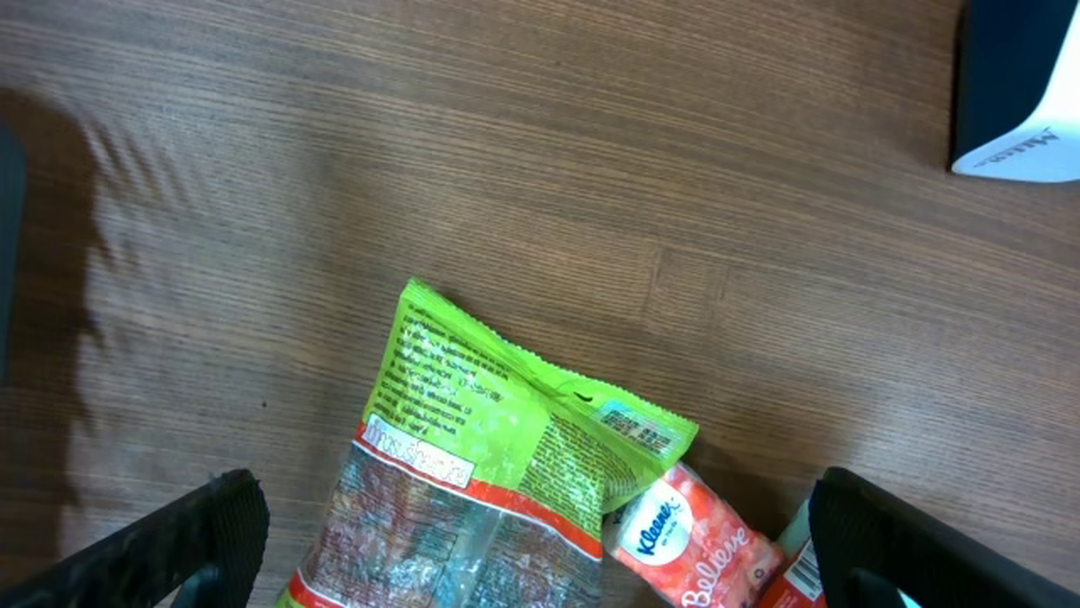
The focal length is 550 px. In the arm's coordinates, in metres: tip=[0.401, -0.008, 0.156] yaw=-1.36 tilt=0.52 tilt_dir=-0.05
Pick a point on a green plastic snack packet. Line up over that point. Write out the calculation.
Green plastic snack packet: pixel (508, 448)
Spot straight below the gripper: (491, 401)
Gap right in the picture ≈ 0.008 m
Gap up in the picture ≈ -0.019 m
Picture right, in the arm's axes = (cos(yaw), sin(yaw)) = (cos(-1.36), sin(-1.36)) = (0.209, -0.978)
Picture up, in the arm's axes = (-sin(yaw), cos(yaw)) = (0.978, 0.209)
Move = gap right × picture right + gap up × picture up = 0.008 × (0.209, -0.978) + (-0.019) × (0.978, 0.209) = (-0.017, -0.012) m
Target = tip + move = (0.401, -0.008) + (-0.017, -0.012) = (0.384, -0.020) m
Distance to move = √((-0.017)² + (-0.012)²) = 0.021 m
Lined up to begin with (within 0.02 m)? 0.021 ≥ 0.02, so no
